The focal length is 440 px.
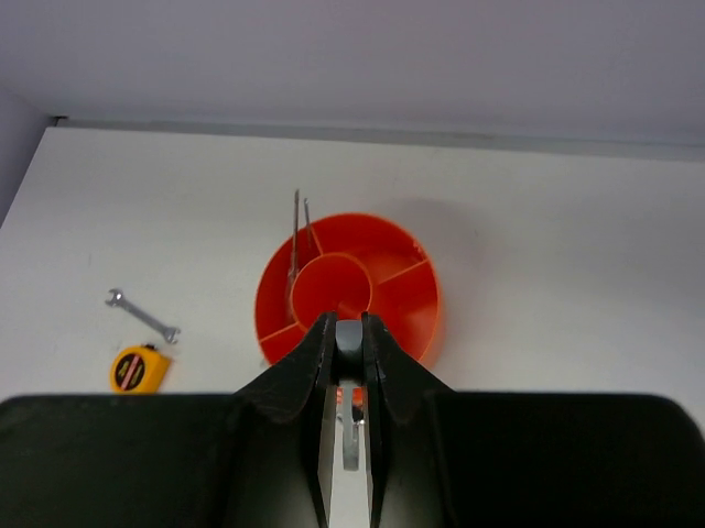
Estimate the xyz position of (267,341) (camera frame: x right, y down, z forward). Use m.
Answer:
(-0.064, 0.062, 0.340)

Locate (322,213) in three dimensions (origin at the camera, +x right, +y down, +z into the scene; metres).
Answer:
(-0.028, -0.052, 0.469)

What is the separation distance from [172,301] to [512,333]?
0.36 meters

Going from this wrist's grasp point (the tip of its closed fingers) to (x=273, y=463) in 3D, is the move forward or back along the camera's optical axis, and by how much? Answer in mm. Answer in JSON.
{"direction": "back", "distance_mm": 99}

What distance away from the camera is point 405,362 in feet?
0.32

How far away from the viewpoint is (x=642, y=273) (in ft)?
1.18

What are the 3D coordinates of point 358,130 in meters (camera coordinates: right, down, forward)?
(0.011, -0.151, 0.495)

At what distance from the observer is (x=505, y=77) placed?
0.37 meters

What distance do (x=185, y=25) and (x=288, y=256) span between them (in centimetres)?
24.7

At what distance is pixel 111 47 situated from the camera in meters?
0.47

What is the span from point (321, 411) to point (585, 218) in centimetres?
37.7

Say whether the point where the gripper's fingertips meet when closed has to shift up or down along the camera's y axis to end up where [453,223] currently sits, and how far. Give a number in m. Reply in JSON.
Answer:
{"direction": "up", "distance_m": 0.058}

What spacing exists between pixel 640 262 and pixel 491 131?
0.608 feet

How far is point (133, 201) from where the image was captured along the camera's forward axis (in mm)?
559

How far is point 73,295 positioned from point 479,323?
48.8 centimetres

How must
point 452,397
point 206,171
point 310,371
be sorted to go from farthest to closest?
point 206,171 → point 310,371 → point 452,397

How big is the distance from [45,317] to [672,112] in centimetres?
70.6

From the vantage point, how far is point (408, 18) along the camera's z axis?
13.18 inches

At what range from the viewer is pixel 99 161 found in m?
0.60

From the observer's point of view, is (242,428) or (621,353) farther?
(621,353)

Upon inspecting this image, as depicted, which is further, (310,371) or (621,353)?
(621,353)

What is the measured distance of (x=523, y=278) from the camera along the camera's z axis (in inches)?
15.22

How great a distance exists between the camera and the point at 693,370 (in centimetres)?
32.8

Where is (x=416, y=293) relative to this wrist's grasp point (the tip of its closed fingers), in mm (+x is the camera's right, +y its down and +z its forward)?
(54, 4, 196)

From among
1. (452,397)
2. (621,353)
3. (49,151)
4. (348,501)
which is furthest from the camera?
(49,151)

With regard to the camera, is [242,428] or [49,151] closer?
[242,428]

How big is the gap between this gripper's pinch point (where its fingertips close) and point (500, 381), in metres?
0.26
